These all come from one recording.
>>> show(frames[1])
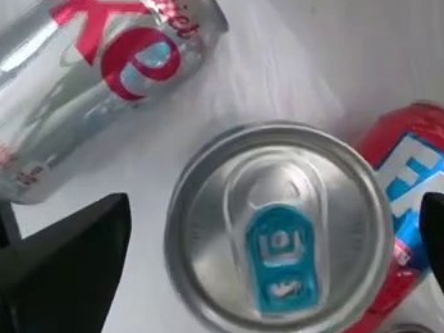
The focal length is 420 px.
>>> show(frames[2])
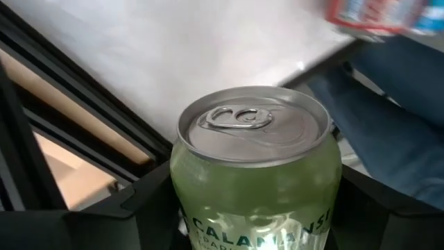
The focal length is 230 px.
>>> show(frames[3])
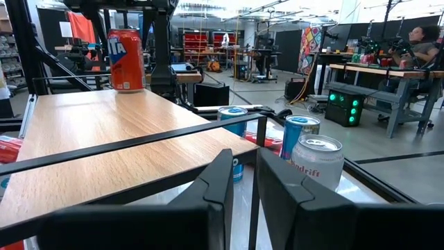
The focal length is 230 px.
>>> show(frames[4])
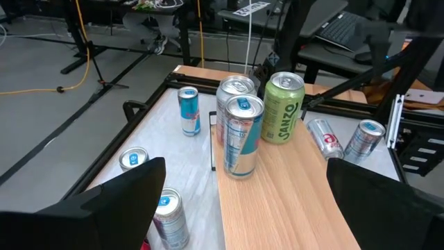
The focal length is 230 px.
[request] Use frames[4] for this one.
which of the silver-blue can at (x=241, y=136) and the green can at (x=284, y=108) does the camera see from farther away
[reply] The green can sits farther back.
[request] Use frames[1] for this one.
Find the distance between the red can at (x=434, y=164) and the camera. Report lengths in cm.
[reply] Its depth is about 16.2 centimetres.
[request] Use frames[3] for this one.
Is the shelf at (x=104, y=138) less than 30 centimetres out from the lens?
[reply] Yep
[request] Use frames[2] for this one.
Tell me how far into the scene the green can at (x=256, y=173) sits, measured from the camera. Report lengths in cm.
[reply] About 6.9 centimetres.
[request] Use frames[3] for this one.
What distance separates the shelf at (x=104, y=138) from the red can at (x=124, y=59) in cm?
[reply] I'd say 28.3 centimetres.
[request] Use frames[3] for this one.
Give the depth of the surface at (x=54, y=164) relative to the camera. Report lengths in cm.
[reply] It's about 17.0 centimetres away.
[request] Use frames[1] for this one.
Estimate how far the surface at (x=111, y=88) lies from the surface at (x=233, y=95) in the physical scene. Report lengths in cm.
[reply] Straight line: 7.9 centimetres.
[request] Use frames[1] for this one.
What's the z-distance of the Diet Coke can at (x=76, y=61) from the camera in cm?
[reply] 15.4 centimetres, roughly.
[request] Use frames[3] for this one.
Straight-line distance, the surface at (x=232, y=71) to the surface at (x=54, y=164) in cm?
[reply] Straight line: 518.8 centimetres.
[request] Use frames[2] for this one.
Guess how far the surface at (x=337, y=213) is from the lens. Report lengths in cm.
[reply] Maybe 8.3 centimetres.
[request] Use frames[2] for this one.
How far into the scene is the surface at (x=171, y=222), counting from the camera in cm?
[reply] It's roughly 9.4 centimetres from the lens.
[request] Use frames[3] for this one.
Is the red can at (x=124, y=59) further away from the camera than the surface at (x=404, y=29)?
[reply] Nope
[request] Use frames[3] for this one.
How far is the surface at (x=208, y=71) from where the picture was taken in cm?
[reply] It's roughly 502.4 centimetres from the lens.
